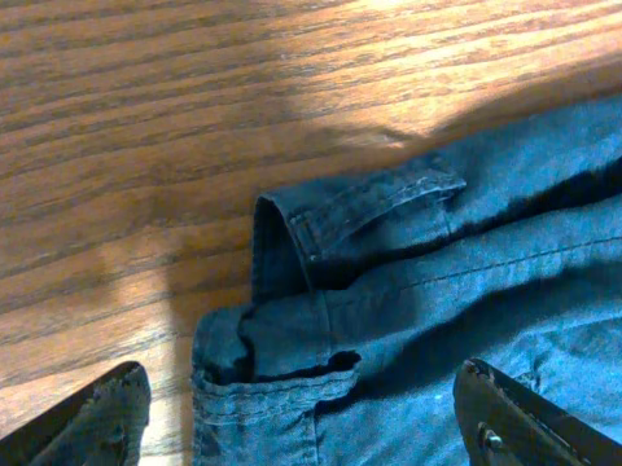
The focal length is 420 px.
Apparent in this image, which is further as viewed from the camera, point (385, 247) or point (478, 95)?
point (478, 95)

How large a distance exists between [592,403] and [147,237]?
0.145 metres

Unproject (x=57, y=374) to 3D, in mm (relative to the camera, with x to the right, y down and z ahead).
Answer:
(-69, 39, 112)

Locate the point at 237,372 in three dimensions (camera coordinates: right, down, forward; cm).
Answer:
(-1.7, 3.3, 9.8)

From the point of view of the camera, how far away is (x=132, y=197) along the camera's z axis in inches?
4.33

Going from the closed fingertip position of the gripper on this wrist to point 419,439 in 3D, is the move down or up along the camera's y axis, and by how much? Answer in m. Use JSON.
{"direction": "down", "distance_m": 0.027}

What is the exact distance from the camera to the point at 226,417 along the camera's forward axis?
0.323ft

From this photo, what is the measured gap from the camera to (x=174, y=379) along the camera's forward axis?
4.78 inches

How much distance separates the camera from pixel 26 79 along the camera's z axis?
0.099m

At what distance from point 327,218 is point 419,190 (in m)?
0.025

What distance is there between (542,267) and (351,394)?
6.4 cm

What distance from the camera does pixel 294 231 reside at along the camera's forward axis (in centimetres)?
10.4

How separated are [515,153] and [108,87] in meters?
0.111

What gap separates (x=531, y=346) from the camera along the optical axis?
0.413 feet

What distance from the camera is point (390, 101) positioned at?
12.5 cm

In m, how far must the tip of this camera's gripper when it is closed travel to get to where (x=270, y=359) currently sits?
0.009

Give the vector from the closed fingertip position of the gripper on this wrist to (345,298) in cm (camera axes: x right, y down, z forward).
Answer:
(1.1, -1.8, 1.0)

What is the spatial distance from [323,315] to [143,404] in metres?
0.048

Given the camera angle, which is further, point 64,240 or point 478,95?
point 478,95

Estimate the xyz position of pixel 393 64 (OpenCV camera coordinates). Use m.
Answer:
(0.024, -0.050, 0.124)

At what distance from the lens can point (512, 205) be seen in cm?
12.1

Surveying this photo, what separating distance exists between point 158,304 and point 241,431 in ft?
0.135

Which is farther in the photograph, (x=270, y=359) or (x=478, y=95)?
(x=478, y=95)

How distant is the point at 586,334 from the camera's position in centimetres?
12.9

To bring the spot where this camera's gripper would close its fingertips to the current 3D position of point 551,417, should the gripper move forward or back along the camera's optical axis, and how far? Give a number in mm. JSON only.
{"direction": "back", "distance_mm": 25}
